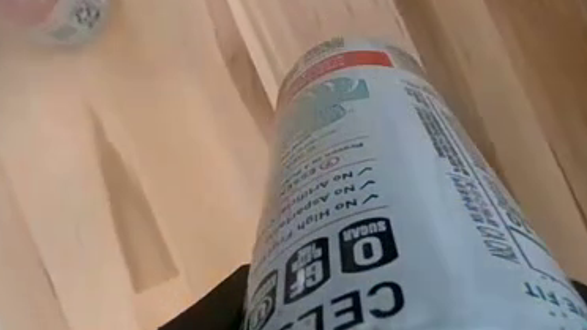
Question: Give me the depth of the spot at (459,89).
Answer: 27.3 cm

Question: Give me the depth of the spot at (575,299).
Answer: 6.6 cm

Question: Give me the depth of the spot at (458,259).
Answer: 6.4 cm

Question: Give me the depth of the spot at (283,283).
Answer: 7.3 cm

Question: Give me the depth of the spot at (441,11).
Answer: 27.8 cm

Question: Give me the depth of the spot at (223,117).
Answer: 31.3 cm

